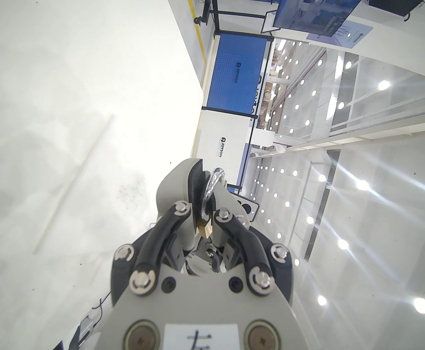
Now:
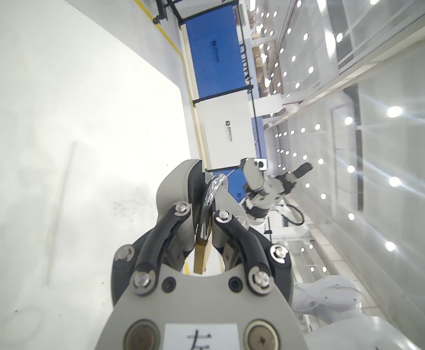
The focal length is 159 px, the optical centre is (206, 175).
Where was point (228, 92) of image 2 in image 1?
[233, 113]
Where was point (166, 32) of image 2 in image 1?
[201, 35]
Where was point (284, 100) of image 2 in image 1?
[276, 139]
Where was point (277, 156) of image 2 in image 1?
[252, 185]
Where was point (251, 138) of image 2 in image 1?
[238, 161]
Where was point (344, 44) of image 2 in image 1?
[342, 113]
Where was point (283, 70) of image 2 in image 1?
[284, 113]
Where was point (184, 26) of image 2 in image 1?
[218, 36]
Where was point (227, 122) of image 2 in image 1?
[223, 138]
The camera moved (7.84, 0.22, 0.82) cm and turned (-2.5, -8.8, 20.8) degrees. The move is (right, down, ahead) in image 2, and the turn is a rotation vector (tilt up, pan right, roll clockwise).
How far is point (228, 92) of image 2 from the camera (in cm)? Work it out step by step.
Same point in image 1: (233, 113)
Lens distortion: small
With the camera's turn undone = (233, 113) rotated by (2.5, 8.8, -20.8) degrees = (233, 93)
Parallax in x = 233 - 228 = 5 px, too small to triangulate
Depth ≈ 299.9 cm
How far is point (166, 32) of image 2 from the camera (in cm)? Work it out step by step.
Same point in image 1: (201, 35)
Lens distortion: too large to triangulate
Depth ≈ 224.1 cm
